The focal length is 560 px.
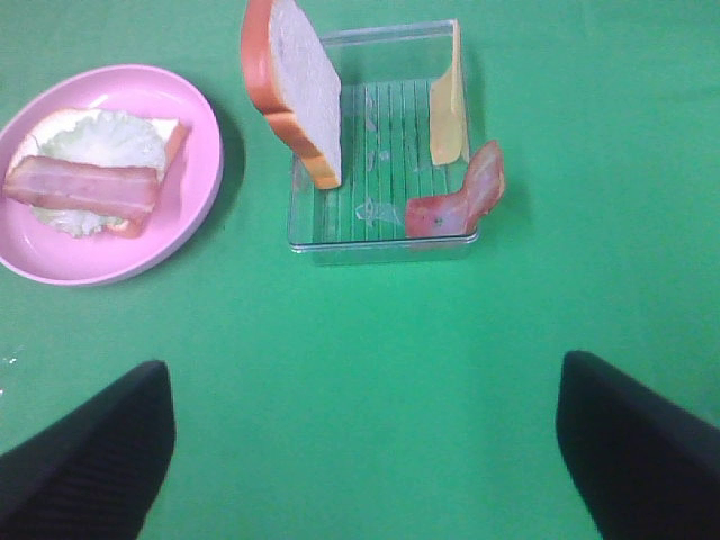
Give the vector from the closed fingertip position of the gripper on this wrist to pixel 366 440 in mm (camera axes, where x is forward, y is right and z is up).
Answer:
(256, 4, -95)

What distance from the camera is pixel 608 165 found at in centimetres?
42.8

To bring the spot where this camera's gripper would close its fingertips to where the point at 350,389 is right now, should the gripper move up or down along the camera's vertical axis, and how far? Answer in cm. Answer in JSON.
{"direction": "down", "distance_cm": 6.5}

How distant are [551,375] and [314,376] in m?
0.161

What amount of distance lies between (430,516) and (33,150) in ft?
1.391

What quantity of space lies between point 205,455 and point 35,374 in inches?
5.93

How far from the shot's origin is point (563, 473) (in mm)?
353

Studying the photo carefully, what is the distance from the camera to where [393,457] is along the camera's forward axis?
37.0cm

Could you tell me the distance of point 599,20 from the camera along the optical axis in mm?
482

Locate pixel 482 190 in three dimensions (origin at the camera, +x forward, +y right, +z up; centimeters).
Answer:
(35.8, 7.7, 3.8)

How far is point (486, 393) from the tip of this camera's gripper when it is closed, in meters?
0.278

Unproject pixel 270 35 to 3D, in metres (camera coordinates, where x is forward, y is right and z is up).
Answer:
(0.355, -0.056, 0.135)

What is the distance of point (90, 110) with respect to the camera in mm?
486

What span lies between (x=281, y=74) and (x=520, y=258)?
0.210 m

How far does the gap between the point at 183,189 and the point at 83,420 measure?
39.4cm

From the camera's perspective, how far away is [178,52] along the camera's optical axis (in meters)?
0.534

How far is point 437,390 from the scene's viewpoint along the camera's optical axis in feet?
1.252

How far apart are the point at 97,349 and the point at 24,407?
0.065 metres

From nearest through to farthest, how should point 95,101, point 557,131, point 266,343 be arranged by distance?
point 266,343 → point 557,131 → point 95,101

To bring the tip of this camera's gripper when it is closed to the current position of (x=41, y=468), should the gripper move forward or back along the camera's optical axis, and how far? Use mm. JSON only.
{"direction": "back", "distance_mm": 43}

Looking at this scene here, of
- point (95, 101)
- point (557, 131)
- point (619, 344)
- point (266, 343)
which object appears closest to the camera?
point (619, 344)

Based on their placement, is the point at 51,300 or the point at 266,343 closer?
the point at 266,343

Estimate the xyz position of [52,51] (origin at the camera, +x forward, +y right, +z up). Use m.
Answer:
(0.559, -0.303, 0.196)

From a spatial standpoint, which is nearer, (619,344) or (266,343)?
(619,344)

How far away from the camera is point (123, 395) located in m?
0.099

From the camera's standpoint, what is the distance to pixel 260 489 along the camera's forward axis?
37.4cm
